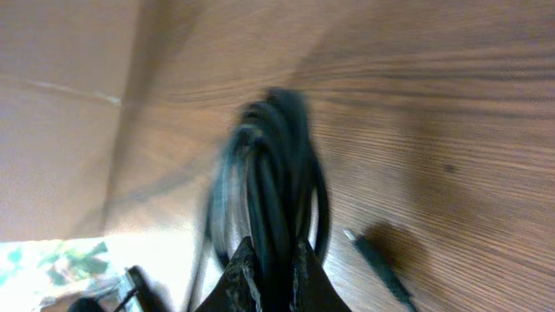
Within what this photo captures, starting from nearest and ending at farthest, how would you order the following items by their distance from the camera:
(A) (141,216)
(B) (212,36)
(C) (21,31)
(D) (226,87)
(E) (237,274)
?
(E) (237,274) < (D) (226,87) < (B) (212,36) < (A) (141,216) < (C) (21,31)

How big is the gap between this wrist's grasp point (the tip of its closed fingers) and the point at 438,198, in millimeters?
117

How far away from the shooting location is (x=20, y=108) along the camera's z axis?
2.255ft

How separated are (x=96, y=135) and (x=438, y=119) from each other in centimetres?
86.8

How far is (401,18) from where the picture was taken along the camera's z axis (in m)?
0.195

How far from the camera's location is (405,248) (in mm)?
173

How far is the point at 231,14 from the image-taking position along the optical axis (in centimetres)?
38.5

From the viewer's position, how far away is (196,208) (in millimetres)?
390

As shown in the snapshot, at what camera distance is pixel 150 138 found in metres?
0.584

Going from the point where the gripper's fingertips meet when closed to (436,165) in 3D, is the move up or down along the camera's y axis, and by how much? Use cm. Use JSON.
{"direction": "up", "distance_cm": 2.8}

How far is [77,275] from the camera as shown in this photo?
2224 mm

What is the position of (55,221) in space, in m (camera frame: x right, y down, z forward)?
(-0.604, 0.183, 0.765)

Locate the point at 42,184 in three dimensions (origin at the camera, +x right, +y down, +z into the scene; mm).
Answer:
(-615, 78, 736)

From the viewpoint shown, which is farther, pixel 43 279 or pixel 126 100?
pixel 43 279

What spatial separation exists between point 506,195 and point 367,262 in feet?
0.298

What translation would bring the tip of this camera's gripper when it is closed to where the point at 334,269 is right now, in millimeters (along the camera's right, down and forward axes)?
(45, 51, 116)

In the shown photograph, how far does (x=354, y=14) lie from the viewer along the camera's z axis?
227 millimetres

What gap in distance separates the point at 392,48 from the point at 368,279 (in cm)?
16.0

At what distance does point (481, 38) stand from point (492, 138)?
0.188ft

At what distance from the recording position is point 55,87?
72.1 cm

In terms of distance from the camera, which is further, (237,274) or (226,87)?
(226,87)

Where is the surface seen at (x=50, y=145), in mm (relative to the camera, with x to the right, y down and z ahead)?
(-590, -25, 733)

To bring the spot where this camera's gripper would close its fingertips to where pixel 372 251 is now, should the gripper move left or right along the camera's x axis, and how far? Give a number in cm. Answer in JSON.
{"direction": "right", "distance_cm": 6.5}

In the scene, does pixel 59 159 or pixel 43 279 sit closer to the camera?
pixel 59 159

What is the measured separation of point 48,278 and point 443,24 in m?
2.851

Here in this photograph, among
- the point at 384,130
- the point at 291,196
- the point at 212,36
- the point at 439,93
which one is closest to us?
the point at 291,196

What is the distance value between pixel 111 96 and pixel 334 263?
2.679ft
